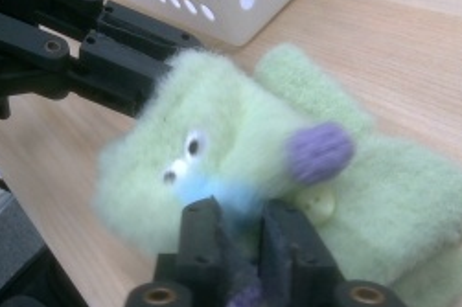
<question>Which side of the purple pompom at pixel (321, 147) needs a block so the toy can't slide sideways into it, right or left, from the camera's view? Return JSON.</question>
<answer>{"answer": "left"}</answer>
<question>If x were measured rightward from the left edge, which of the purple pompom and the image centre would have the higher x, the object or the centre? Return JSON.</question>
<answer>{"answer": "the object"}</answer>
